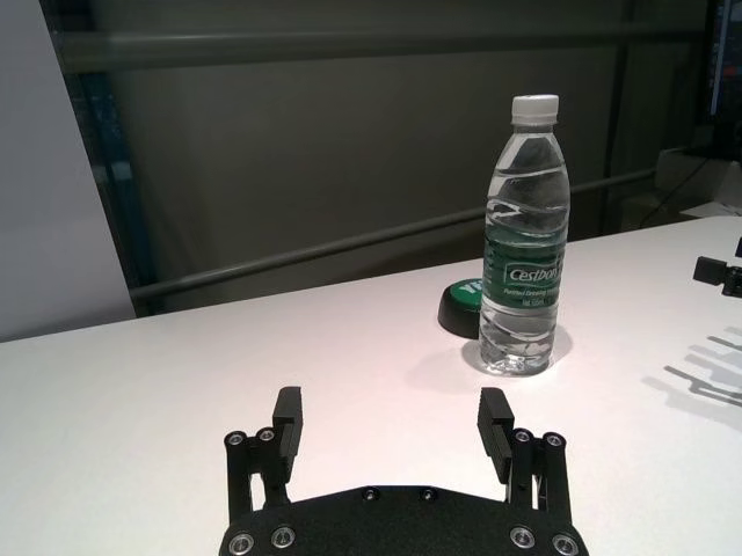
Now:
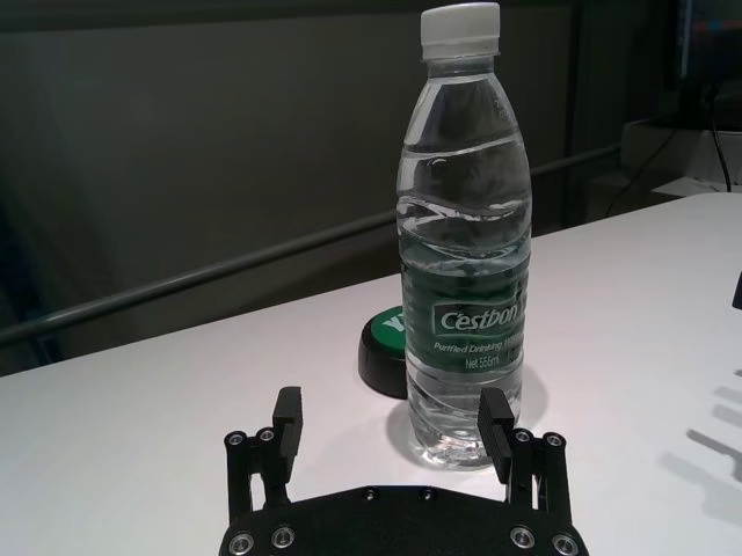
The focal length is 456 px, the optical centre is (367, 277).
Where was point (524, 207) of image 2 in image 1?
[564, 211]
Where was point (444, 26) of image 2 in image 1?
[526, 107]
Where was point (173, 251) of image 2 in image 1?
[262, 238]
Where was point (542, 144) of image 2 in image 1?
[582, 165]
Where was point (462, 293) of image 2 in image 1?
[524, 258]
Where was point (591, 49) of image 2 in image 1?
[634, 81]
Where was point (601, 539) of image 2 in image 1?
[599, 412]
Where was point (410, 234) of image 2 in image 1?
[496, 222]
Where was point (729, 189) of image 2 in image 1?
out of view
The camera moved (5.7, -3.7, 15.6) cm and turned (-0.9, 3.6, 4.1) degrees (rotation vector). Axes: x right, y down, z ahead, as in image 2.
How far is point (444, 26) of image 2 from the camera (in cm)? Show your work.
In image 1: (526, 107)
Lens distortion: small
With the camera's turn undone = (526, 107) rotated by (0.9, -3.6, -4.1) degrees = (483, 92)
Shift in y = 92 - 26 = 66 px
Pixels from centre = 92 - 277 = -185 px
Depth = (focal length × move down - pixels from centre × move ahead) / shift = (456 × (-3.7) - (-185) × 15.6) / 66 = (-1687.2 - (-2886)) / 66 = 1198.8 / 66 = 18.2 cm
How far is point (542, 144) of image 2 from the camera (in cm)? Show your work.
In image 1: (582, 165)
Lens distortion: small
With the camera's turn undone = (582, 165) rotated by (0.9, -3.6, -4.1) degrees = (540, 147)
Shift in y = 147 - 144 = 3 px, too small to triangulate
Depth by eye ≈ 127.2 cm
